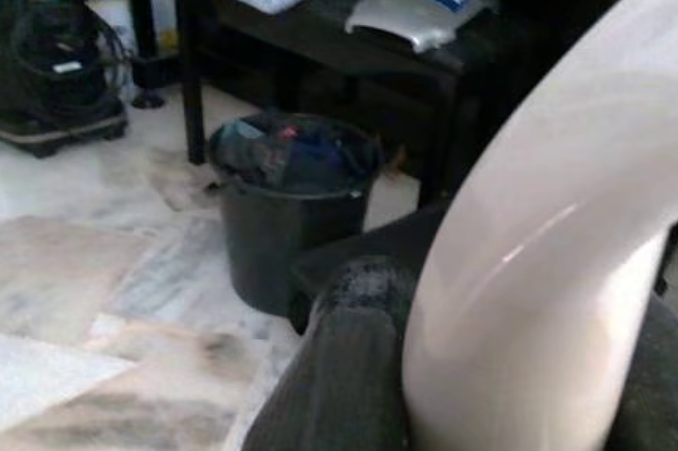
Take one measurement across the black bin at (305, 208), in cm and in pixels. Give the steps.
Actual size ~ 23.2 cm
Edge pixels: (224, 223), (368, 197)
Size in pixels = sqrt((368 - 224)**2 + (223 - 197)**2) = 146 px
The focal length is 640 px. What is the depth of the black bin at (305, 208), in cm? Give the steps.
Distance = focal length * actual size / size in pixels = 640 * 23.2 / 146 = 101.7 cm
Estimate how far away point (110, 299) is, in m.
1.058
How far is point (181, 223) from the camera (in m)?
1.243
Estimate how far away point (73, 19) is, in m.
1.269
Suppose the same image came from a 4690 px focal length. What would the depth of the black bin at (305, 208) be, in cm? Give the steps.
Distance = focal length * actual size / size in pixels = 4690 * 23.2 / 146 = 745.3 cm
